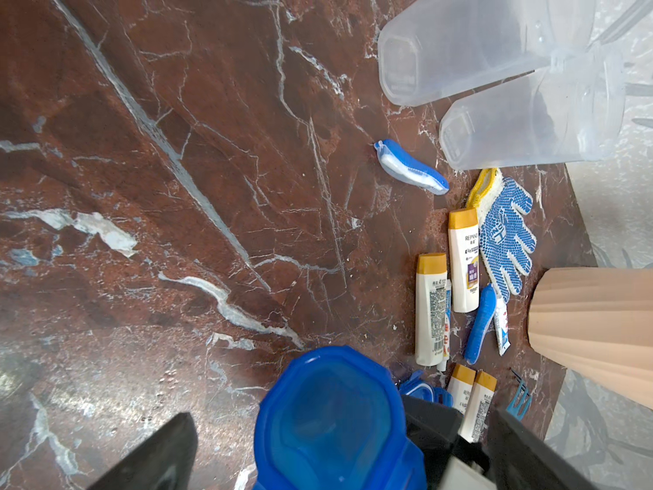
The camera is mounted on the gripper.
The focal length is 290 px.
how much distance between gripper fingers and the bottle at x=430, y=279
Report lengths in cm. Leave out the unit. 24
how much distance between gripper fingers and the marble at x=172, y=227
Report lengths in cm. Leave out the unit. 16
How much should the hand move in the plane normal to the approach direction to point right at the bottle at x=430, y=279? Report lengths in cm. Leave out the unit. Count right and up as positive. 10, -7
